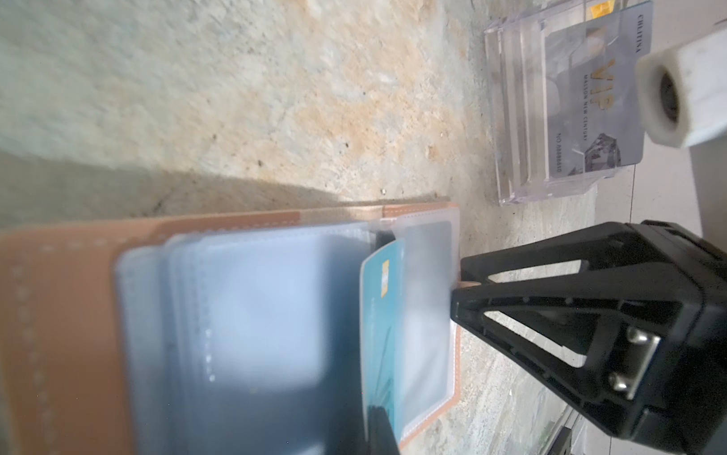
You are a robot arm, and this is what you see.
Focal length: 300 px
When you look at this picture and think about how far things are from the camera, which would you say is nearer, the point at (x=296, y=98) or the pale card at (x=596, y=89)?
the point at (x=296, y=98)

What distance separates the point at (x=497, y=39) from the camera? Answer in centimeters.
17.6 centimeters

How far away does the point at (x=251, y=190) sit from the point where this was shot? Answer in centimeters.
7.9 centimeters

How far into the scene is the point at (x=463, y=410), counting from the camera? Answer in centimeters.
17.6 centimeters

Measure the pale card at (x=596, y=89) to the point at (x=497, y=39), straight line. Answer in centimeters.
7.6 centimeters

